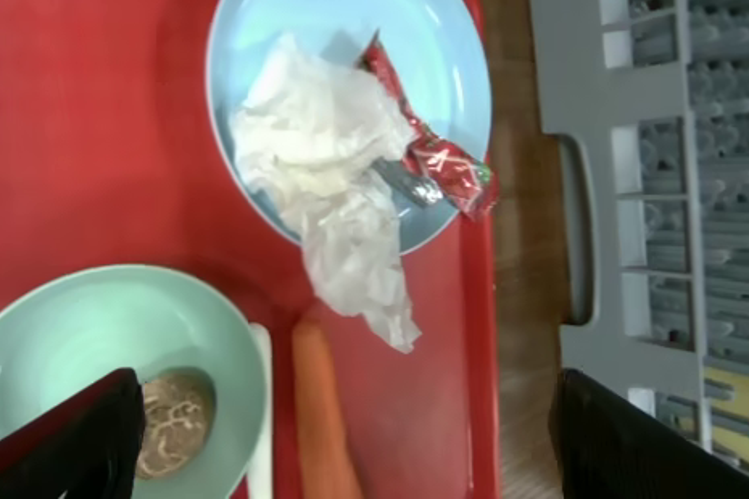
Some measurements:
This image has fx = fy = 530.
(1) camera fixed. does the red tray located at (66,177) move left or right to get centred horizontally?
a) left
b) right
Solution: b)
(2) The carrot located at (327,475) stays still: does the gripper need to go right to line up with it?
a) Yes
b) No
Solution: b)
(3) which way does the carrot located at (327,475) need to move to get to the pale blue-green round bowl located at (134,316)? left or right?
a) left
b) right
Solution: a)
